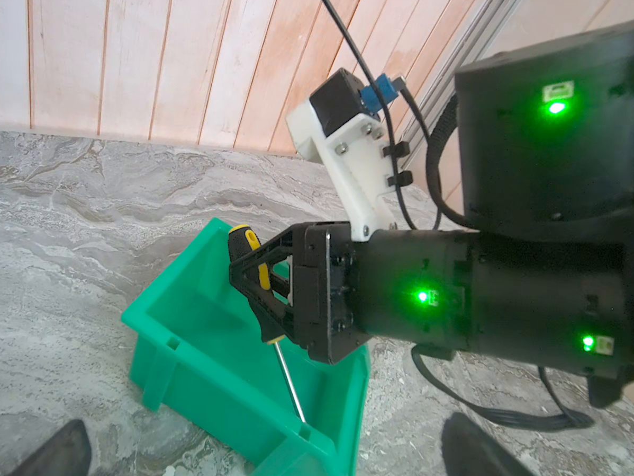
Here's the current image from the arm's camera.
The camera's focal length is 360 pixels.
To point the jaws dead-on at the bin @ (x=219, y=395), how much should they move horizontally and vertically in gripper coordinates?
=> Left by 1.1 in, down by 3.7 in
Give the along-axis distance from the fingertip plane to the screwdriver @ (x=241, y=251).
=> 6.3 in
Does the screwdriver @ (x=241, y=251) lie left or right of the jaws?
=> Left
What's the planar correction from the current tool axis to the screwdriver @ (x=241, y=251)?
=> Left by 0.6 in, down by 1.5 in
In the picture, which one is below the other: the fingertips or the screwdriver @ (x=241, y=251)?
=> The fingertips
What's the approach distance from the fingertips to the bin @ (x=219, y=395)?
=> 3.6 in
